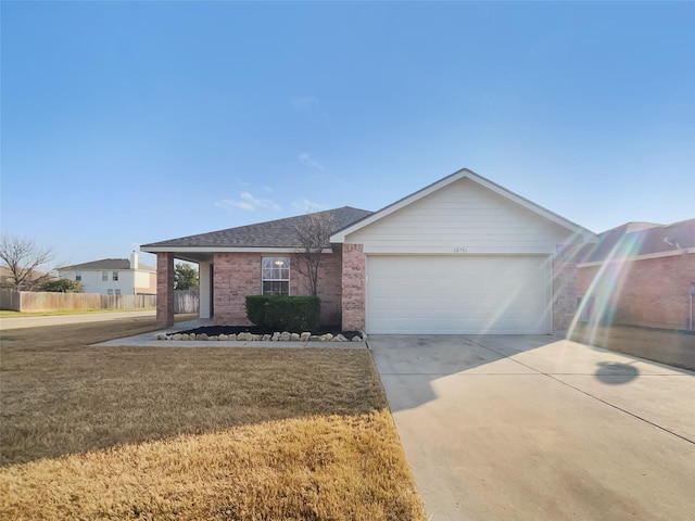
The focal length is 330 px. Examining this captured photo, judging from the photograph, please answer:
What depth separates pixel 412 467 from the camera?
2936 millimetres

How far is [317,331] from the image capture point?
35.6 ft

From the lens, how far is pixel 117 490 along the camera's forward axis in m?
2.57

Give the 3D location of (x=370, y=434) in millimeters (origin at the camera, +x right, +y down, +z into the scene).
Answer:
(246, 1837, 3455)

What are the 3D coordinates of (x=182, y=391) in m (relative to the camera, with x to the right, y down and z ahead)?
(-2.47, 1.96, 4.92)

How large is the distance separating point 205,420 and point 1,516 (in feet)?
5.68

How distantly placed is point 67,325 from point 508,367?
61.7 ft

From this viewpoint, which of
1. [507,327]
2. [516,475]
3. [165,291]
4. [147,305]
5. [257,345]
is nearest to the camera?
[516,475]

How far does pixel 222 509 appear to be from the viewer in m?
2.33

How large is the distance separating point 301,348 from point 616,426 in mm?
6092

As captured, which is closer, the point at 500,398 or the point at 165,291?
the point at 500,398

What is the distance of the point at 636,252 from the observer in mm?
13953

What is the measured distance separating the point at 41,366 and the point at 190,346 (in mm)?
2831

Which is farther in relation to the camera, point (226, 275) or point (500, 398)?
point (226, 275)

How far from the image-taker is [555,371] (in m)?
6.25

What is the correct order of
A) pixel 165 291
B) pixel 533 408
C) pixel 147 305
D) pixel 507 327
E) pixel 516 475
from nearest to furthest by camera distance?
1. pixel 516 475
2. pixel 533 408
3. pixel 507 327
4. pixel 165 291
5. pixel 147 305

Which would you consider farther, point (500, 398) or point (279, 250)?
point (279, 250)

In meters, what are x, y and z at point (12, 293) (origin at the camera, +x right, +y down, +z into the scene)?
(-27.30, 2.70, 26.72)

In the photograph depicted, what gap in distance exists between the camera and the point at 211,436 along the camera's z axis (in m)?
3.43

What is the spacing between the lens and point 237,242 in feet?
41.0

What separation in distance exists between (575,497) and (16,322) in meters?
24.3

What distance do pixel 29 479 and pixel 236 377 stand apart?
9.95ft

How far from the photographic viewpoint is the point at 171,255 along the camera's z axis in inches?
505
